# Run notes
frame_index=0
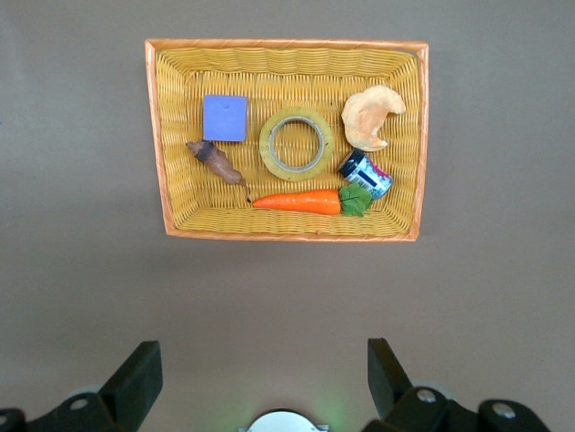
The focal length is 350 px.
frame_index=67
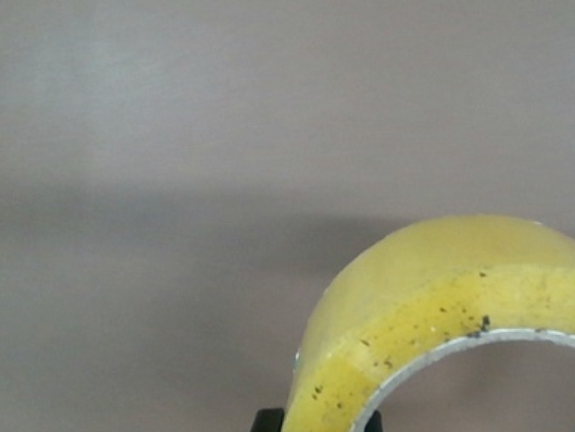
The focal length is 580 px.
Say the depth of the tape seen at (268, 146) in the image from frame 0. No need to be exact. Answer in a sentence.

I'd say 52 cm.

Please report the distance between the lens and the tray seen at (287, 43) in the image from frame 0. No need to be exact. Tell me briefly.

Depth: 48 cm.

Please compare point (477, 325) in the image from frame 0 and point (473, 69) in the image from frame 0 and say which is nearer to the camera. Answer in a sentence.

Point (473, 69) in the image from frame 0 is closest.

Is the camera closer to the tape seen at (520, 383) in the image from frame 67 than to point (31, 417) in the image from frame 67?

yes

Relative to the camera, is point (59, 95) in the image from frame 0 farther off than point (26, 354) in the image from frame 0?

no

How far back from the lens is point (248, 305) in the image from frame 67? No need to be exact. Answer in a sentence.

I'd say 29 cm.

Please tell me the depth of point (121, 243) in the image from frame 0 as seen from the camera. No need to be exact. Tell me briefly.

Depth: 61 cm.

